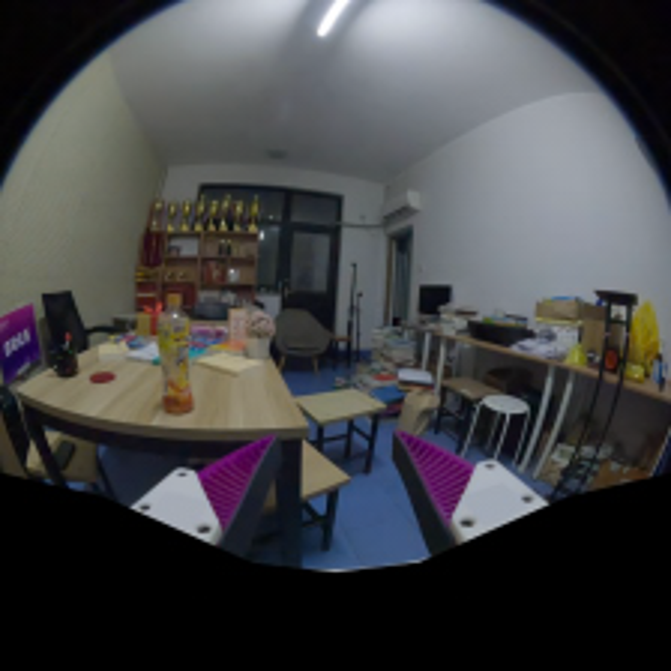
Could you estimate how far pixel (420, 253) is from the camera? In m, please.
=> 3.33
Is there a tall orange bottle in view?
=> Yes
